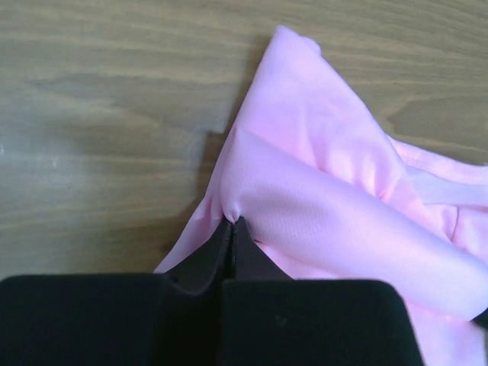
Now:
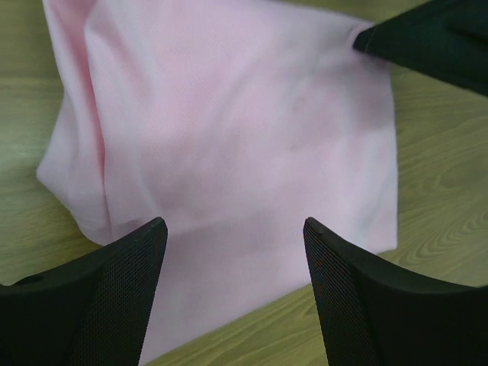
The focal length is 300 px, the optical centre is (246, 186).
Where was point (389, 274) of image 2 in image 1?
on the gripper
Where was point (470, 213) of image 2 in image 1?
out of view
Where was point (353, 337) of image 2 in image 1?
on the gripper
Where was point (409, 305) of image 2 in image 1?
on the gripper
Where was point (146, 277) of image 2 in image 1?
on the gripper
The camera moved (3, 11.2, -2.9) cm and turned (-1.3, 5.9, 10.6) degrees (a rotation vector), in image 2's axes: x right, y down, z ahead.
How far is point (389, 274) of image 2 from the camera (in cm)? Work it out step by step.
In image 1: it moves with the camera, so can't triangulate
Estimated depth: about 7.7 cm
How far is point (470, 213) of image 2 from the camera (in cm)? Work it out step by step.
In image 1: out of view, so can't triangulate
Estimated depth: about 37.6 cm
